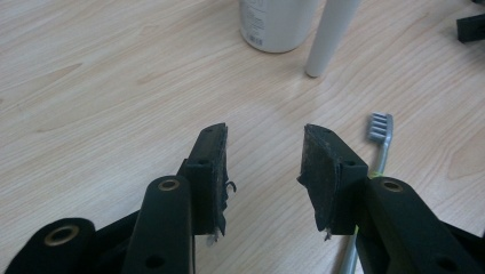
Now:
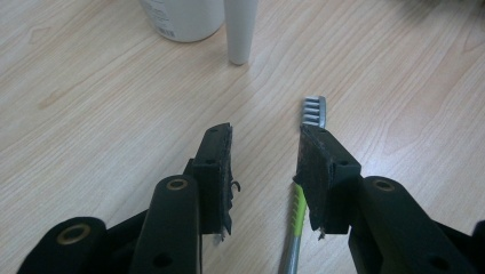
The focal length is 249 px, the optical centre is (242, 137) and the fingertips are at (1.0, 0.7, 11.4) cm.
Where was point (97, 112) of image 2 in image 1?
[184, 94]
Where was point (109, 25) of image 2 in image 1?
[205, 30]
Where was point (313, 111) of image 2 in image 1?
[381, 125]
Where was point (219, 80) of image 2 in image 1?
[293, 87]
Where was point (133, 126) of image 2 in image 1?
[213, 111]
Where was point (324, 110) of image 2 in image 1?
[391, 125]
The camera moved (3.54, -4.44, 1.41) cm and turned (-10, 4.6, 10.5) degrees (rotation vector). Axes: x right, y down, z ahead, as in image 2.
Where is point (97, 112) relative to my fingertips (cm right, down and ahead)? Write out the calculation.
Same point in image 1: (184, 94)
Lens distortion: small
Corrected for the turn = (184, 94) rotated by (10, -4.6, -10.5) degrees = (148, 60)
Parallax in y = 60 - 112 = -52 px
Pixels from centre = 60 - 137 = -77 px
Depth = (focal length · move down - pixels from centre · move ahead) / parallax = (249 · (-4.44) - (-77) · 1.41) / (-52) = (-1105.56 - (-108.57)) / (-52) = -996.99 / (-52) = 19.2 cm
Right of the camera = (x - centre x) · depth / focal length = (97 - 242) · 19.2 / 249 = -11.2 cm
Down from the camera = (y - centre y) · depth / focal length = (112 - 137) · 19.2 / 249 = -1.9 cm
From the fingertips = (right, down, depth) - fingertips = (-11.2, -1.9, 19.2) - (1.0, 0.7, 11.4) = (-12.2, -2.6, 7.8) cm
Would closing now pinch that exact spot? no
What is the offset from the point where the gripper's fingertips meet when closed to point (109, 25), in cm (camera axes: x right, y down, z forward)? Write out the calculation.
Same point in image 1: (205, 30)
Lens distortion: small
Corrected for the turn = (205, 30) rotated by (10, -4.6, -10.5) degrees = (154, -17)
Parallax in x = 154 - 109 = 45 px
Pixels from centre = 154 - 242 = -88 px
Depth = (focal length · move right - pixels from centre · move ahead) / parallax = (249 · 3.54 - (-88) · 1.41) / 45 = (881.46 - (-124.08)) / 45 = 1005.54 / 45 = 22.3 cm
Right of the camera ≈ -12.1 cm
Down from the camera ≈ -10.1 cm
From the fingertips = (right, down, depth) - fingertips = (-12.1, -10.1, 22.3) - (1.0, 0.7, 11.4) = (-13.1, -10.8, 10.9) cm
Would closing now pinch that exact spot? no
